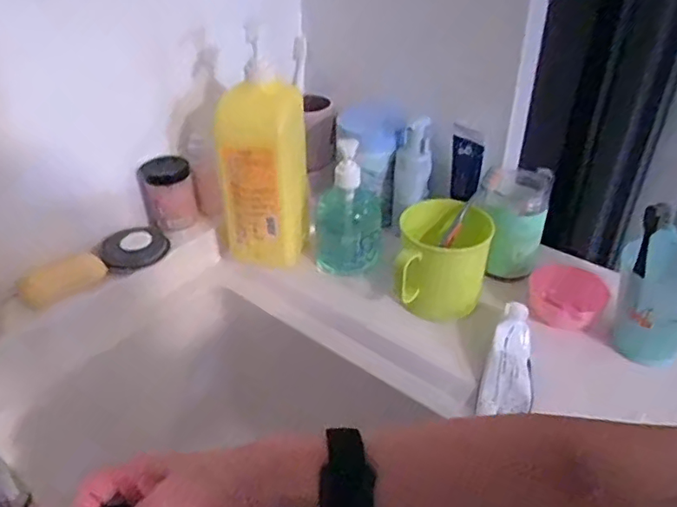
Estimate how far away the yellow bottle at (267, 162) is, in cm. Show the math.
Edges: (257, 82), (267, 265)
Real span ~ 22.5 cm
Span in the image = sqrt((267 - 257)**2 + (265 - 82)**2) = 183 px
Focal length ~ 580 px
Depth = focal length * real span / span in the image = 580 * 22.5 / 183 = 71.3 cm
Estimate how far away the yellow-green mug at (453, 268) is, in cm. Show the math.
Edges: (442, 198), (442, 322)
Real span ~ 14.3 cm
Span in the image = 322 - 198 = 124 px
Depth = focal length * real span / span in the image = 580 * 14.3 / 124 = 66.9 cm
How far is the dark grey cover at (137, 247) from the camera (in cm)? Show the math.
Edges: (100, 259), (166, 237)
Real span ~ 8.6 cm
Span in the image = sqrt((166 - 100)**2 + (259 - 237)**2) = 70 px
Depth = focal length * real span / span in the image = 580 * 8.6 / 70 = 71.3 cm
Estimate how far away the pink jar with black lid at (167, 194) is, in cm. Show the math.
Edges: (160, 156), (176, 231)
Real span ~ 9.9 cm
Span in the image = sqrt((176 - 160)**2 + (231 - 156)**2) = 77 px
Depth = focal length * real span / span in the image = 580 * 9.9 / 77 = 74.6 cm
